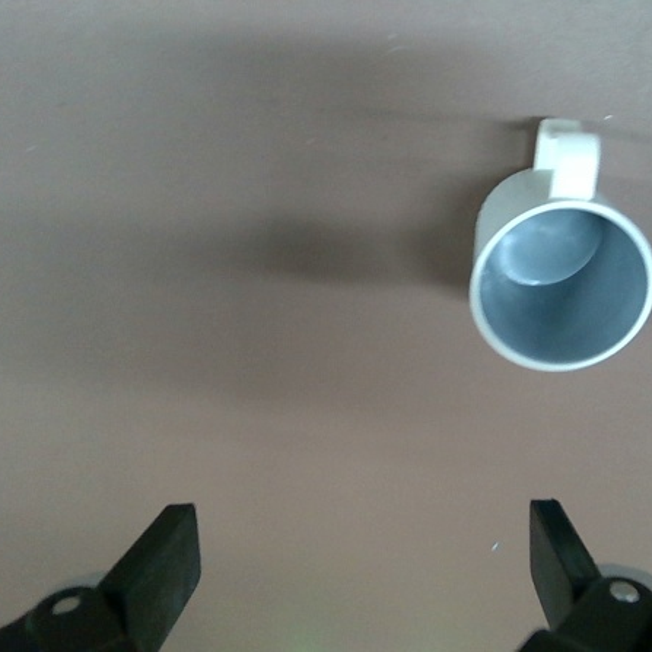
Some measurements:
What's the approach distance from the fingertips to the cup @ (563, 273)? Estimated 18.9 centimeters.
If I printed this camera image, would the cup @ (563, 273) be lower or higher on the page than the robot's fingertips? In the camera image, the cup @ (563, 273) appears higher than the robot's fingertips.
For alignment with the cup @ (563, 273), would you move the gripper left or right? Right.
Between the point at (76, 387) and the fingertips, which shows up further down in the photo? The fingertips are further down in the photo.
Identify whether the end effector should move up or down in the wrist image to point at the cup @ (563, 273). Head up to aim at the cup @ (563, 273).
